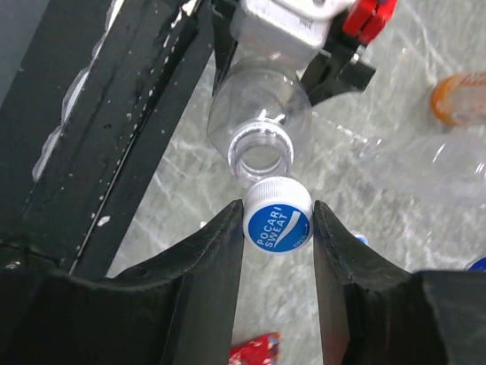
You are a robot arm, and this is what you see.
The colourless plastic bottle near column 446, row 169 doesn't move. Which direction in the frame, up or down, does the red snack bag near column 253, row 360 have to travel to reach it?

Up.

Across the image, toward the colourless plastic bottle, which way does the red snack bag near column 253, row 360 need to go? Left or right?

Right.

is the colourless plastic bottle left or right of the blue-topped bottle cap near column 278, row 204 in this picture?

Right.

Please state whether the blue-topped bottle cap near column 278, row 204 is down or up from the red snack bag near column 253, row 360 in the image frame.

Up.

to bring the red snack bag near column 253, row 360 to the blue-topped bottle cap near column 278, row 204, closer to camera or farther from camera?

Closer.

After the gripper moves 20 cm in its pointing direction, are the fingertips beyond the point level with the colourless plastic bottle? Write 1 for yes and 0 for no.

1

